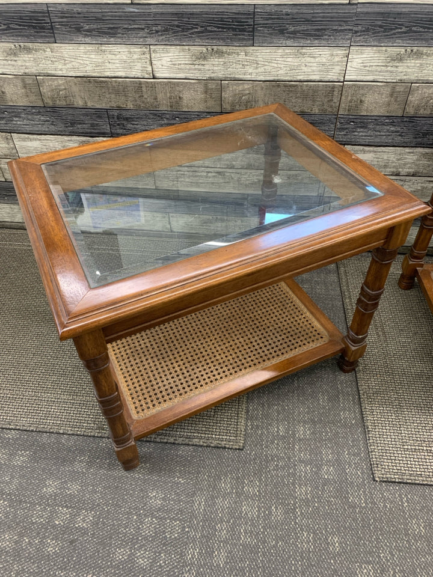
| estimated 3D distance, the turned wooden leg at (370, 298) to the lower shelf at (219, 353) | 0.3 meters |
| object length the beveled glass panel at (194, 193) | 0.6 meters |
